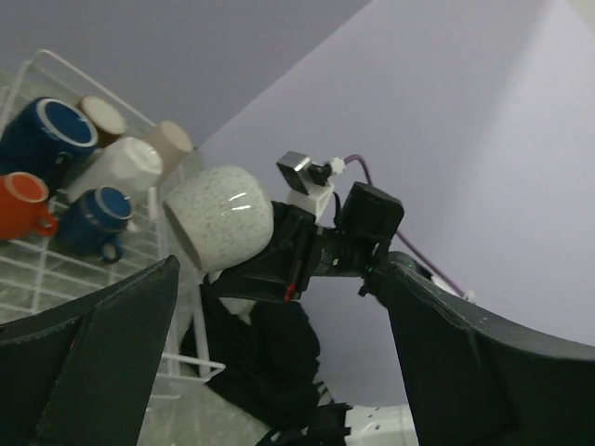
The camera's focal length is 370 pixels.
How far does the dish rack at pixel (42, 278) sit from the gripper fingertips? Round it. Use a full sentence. Distance from the claw tips to the dish rack at pixel (42, 278) is estimated at 41 cm.
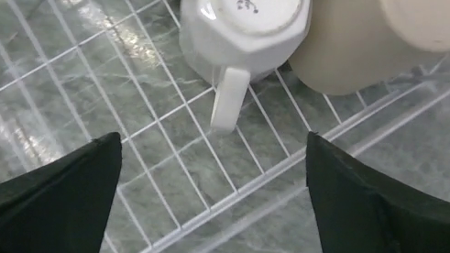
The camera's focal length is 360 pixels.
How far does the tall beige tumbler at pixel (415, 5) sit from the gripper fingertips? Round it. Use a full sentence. Distance from the claw tips to the tall beige tumbler at pixel (415, 5) is estimated at 12 cm.
